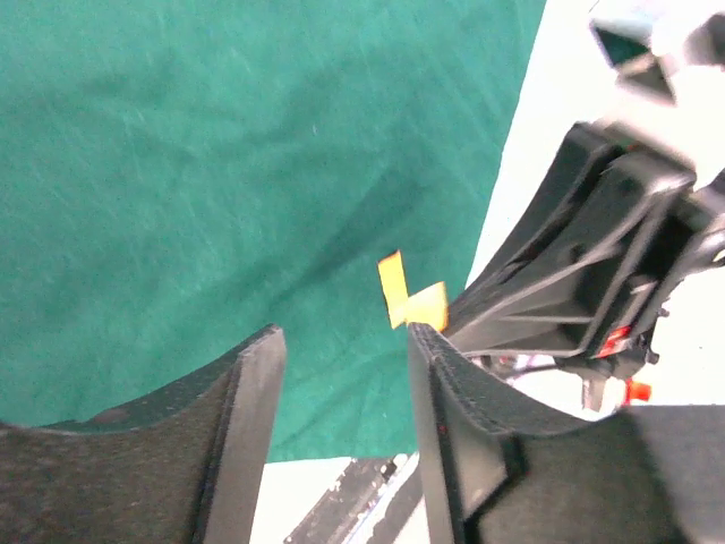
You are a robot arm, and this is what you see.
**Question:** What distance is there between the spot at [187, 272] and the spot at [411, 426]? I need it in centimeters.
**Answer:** 24.8

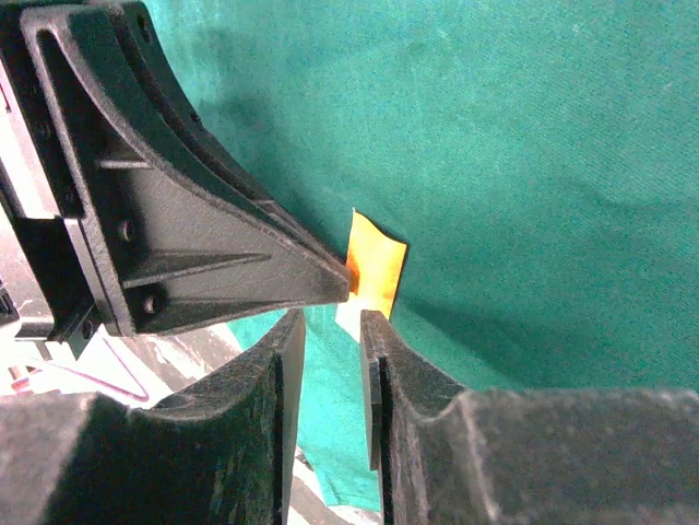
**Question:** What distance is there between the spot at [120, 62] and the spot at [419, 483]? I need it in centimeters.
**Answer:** 12.2

